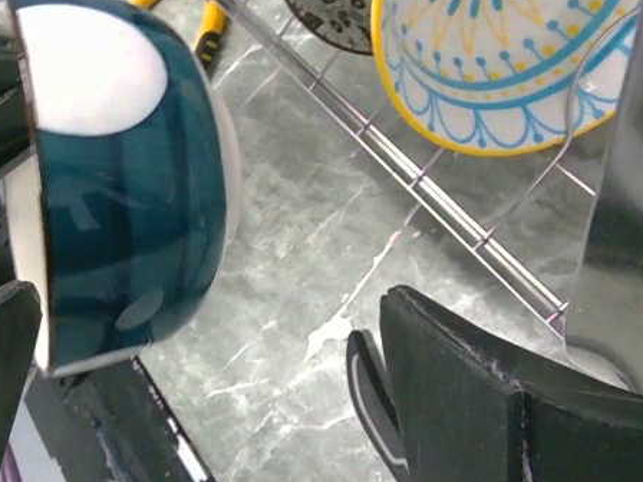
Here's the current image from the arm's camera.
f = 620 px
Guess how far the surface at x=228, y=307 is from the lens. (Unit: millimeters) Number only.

386

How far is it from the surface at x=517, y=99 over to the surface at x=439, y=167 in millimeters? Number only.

81

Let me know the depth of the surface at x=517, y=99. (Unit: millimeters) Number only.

238

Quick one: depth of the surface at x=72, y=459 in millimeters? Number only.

456

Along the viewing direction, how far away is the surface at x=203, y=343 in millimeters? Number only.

395

